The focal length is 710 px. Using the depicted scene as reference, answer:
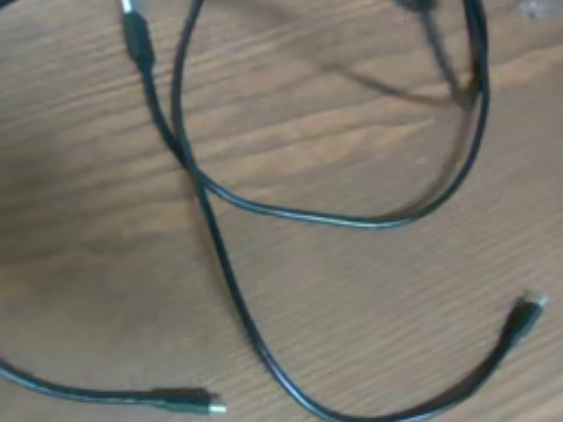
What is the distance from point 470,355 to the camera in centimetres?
37.2

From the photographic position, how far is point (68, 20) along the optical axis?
391 millimetres

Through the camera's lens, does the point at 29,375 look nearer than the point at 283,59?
Yes

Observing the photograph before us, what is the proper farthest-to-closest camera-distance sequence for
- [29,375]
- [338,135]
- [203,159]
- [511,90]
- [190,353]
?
[511,90]
[338,135]
[203,159]
[190,353]
[29,375]

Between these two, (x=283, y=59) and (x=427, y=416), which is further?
(x=283, y=59)

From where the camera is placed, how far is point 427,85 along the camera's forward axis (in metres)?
0.432

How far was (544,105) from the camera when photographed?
0.448 meters

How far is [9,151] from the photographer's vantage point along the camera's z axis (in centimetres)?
35.2

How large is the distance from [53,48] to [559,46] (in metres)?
0.307

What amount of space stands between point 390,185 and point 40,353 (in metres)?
0.206

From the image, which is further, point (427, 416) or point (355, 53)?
point (355, 53)

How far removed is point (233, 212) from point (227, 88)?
7.4 cm

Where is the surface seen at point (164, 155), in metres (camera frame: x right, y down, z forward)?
(-0.063, -0.029, 0.373)

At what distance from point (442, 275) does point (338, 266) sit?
0.189 ft

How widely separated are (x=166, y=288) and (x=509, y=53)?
0.260m

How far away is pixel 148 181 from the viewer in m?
0.365

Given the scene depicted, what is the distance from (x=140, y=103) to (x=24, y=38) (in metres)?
0.073

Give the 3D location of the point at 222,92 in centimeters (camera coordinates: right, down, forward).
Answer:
(-3.4, -6.5, 39.7)

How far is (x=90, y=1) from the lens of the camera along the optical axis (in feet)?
1.309

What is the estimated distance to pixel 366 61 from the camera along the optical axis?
429 mm

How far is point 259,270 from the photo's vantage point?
361 millimetres

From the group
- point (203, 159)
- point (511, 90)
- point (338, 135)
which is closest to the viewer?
point (203, 159)

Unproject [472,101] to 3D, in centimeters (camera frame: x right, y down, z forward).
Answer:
(11.0, -6.3, 43.6)
